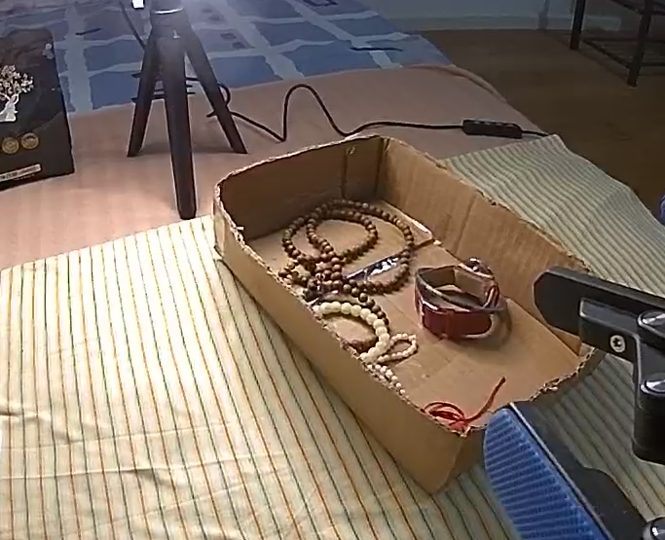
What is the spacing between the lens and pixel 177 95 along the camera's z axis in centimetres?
48.1

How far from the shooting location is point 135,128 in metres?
0.565

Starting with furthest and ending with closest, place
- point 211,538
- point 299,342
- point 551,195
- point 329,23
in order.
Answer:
1. point 329,23
2. point 551,195
3. point 299,342
4. point 211,538

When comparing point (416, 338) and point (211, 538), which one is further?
point (416, 338)

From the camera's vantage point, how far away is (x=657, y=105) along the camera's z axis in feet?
5.388

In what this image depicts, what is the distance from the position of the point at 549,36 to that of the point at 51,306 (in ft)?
7.020

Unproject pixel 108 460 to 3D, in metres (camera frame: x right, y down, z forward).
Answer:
(-0.123, 0.110, 0.311)

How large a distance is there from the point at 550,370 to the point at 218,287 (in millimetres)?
242

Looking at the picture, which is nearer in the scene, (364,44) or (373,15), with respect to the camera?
(364,44)

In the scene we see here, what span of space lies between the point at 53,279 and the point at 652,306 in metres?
0.408

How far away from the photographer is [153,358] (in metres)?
0.376

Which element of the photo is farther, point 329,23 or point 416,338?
point 329,23

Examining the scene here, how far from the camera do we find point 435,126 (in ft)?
2.183

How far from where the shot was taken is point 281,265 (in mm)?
443

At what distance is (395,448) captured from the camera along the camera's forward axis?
0.323m

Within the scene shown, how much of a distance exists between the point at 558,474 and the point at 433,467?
0.219 m

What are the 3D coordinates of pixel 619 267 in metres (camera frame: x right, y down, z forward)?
(0.251, 0.001, 0.481)

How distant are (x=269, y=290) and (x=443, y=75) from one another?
20.84 inches

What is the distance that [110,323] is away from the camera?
0.394m

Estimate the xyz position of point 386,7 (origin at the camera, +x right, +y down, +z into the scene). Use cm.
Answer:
(20.1, -87.0, 187.5)

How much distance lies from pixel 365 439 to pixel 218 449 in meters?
0.085

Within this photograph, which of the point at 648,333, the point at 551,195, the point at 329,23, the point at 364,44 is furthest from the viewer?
the point at 329,23

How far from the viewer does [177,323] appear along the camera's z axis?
40.3 centimetres
